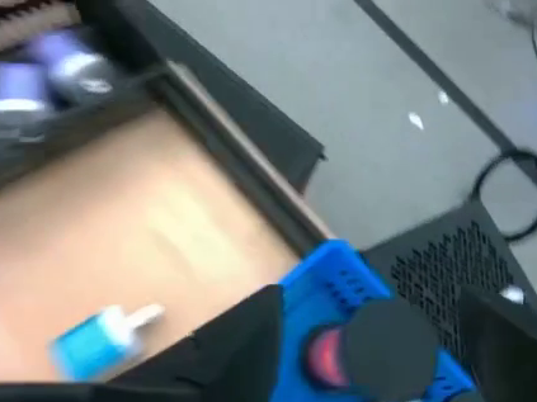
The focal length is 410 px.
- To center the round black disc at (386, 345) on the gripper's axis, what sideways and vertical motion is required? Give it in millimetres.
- 13 mm to the right and 52 mm down, roughly.
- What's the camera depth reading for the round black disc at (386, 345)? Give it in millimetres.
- About 175 mm from the camera.
